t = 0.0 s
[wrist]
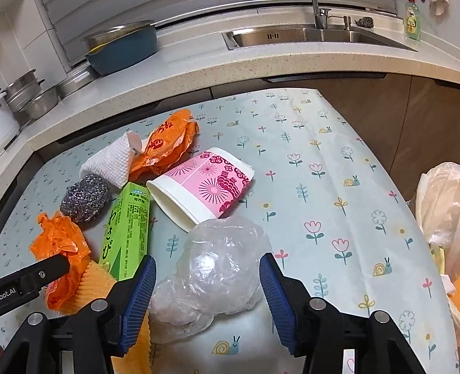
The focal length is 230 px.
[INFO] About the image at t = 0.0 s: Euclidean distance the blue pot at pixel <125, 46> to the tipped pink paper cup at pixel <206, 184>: 0.66 meters
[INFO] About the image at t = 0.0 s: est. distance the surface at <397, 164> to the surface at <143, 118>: 0.73 meters
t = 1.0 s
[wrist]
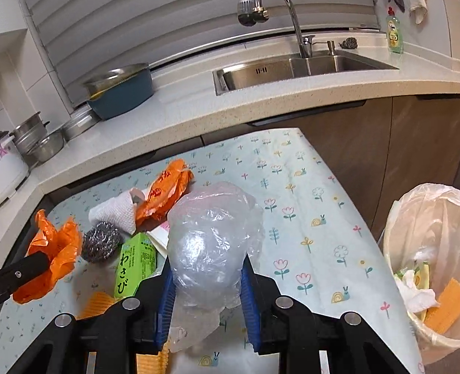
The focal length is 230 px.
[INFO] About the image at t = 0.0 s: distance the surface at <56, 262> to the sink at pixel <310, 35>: 0.98 meters
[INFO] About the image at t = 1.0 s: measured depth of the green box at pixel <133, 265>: 0.24 meters
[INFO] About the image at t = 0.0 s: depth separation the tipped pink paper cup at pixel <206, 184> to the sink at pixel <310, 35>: 0.51 meters
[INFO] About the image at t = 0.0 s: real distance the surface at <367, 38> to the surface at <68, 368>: 1.09 meters
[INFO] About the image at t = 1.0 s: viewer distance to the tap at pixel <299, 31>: 0.72 meters
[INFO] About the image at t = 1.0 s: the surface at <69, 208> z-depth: 0.48 meters
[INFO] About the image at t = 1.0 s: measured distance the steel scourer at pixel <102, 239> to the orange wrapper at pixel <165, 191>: 0.12 meters
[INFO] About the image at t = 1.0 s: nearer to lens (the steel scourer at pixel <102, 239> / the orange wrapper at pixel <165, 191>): The steel scourer
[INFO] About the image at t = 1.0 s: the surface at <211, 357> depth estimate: 0.17 meters
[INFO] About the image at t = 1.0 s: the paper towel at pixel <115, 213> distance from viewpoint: 0.30 meters
